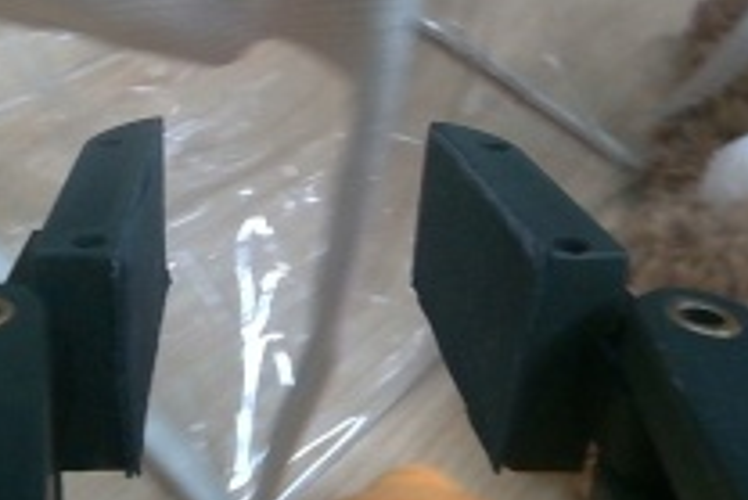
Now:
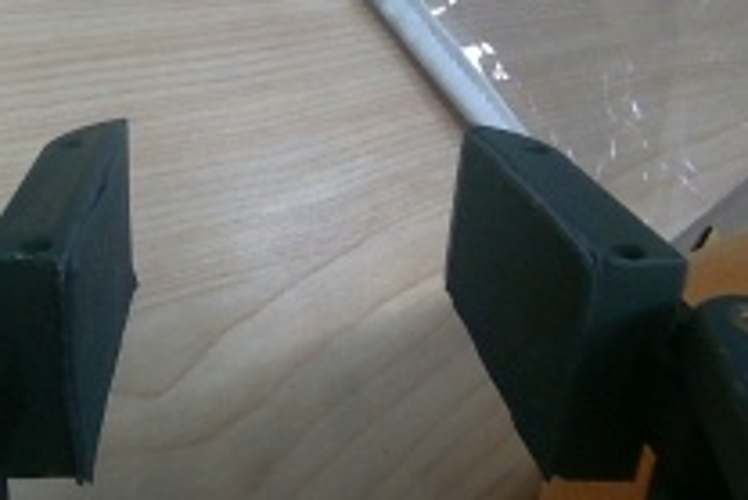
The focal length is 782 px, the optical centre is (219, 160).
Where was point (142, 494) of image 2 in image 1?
out of view
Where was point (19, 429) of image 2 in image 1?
on the gripper
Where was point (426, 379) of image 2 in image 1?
out of view
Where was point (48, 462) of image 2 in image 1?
on the gripper
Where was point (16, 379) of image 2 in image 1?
on the gripper
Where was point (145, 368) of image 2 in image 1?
out of view
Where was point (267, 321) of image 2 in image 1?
out of view
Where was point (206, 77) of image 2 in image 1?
out of view
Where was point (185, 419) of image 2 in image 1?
out of view
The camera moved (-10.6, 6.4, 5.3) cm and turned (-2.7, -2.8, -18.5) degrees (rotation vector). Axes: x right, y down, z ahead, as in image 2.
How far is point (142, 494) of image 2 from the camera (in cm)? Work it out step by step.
In image 1: out of view, so can't triangulate
Depth ≈ 12.8 cm
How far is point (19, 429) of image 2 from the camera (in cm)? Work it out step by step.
In image 1: it moves with the camera, so can't triangulate
Depth ≈ 7.9 cm
